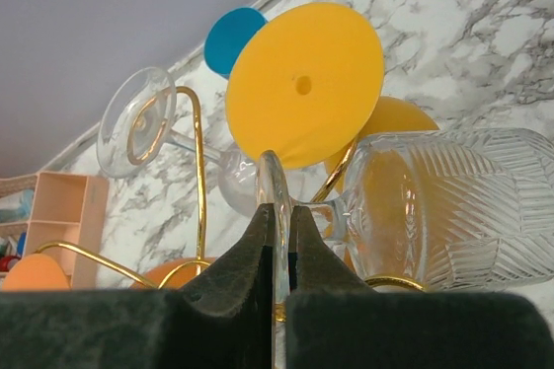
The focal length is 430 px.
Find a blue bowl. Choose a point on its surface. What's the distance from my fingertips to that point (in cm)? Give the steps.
Where the fingertips would meet: at (289, 215), depth ≈ 14.9 cm
Blue bowl: at (242, 22), depth ≈ 48.4 cm
Forward = object depth - fingertip depth = 48.4 - 14.9 = 33.5 cm
Right of the fingertips ≈ -6.5 cm
Down from the fingertips ≈ -17.5 cm
Distance = sqrt(forward^2 + right^2 + down^2) = sqrt(33.5^2 + (-6.5)^2 + (-17.5)^2) = 38.4 cm
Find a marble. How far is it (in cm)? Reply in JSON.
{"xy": [507, 59], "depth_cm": 48.9}
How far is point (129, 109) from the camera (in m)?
0.251
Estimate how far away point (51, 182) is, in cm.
71.8
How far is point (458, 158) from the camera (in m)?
0.168
